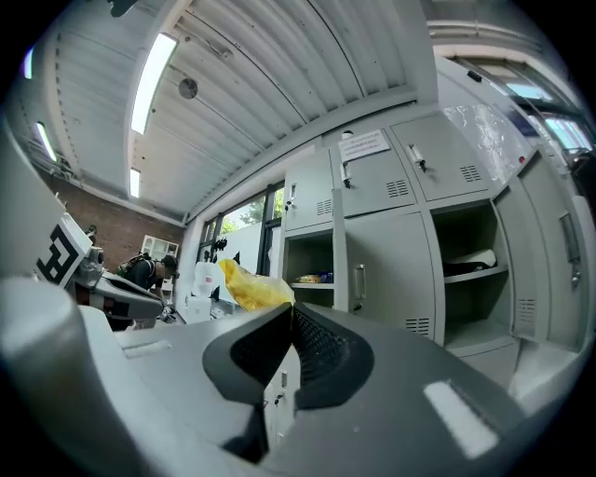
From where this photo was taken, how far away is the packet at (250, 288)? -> 5.1 in
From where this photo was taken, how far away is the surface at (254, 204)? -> 91.1 in
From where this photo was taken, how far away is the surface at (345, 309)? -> 8.4 in
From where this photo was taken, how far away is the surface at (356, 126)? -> 44.9 in
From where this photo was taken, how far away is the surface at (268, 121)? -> 55.5 in
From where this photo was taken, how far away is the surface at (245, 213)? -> 95.4 in
